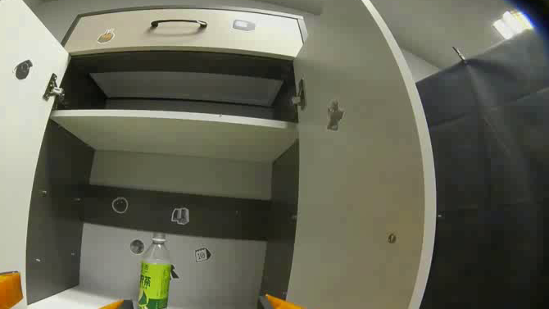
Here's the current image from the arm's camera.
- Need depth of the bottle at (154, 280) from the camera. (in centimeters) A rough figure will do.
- The depth is 39 cm.
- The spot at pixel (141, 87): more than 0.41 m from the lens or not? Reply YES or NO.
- YES.
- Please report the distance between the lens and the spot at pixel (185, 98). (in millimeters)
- It's 677 mm away.
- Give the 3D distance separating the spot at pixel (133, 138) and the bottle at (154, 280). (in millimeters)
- Best guess: 339 mm.
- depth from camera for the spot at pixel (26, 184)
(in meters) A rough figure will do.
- I'd say 0.29 m.
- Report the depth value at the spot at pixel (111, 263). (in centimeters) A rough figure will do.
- Looks like 49 cm.
